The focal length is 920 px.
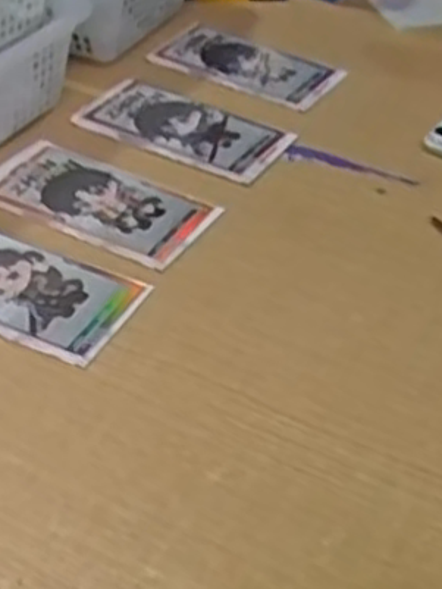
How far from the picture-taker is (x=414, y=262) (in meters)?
0.64

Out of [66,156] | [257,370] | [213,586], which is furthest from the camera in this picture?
[66,156]

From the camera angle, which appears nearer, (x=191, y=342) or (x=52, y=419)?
(x=52, y=419)

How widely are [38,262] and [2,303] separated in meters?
0.05

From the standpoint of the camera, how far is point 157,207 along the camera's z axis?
67.4 centimetres

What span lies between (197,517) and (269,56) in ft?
1.69

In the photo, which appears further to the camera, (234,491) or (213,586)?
(234,491)

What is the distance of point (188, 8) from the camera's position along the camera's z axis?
3.152 ft

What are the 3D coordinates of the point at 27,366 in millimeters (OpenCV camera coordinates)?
(-114, 43, 550)

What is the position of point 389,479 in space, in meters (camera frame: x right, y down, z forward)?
(0.092, 0.100, 0.491)

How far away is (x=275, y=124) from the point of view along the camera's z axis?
0.78 meters

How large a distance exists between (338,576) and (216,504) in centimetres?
7.4

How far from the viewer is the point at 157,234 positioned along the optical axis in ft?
2.12

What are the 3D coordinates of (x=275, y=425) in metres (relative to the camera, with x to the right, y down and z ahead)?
(0.031, 0.074, 0.521)

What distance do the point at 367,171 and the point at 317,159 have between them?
0.140 ft

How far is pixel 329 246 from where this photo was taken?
647mm

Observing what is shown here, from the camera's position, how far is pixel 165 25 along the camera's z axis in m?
0.92

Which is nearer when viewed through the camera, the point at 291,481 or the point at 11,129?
the point at 291,481

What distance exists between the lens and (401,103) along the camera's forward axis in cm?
81.8

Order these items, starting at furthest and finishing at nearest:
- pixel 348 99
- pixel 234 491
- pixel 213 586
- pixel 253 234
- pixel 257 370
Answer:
1. pixel 348 99
2. pixel 253 234
3. pixel 257 370
4. pixel 234 491
5. pixel 213 586

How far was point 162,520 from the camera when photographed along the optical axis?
1.540 ft

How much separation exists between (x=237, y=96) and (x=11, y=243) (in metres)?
0.27

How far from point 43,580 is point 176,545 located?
2.61 inches
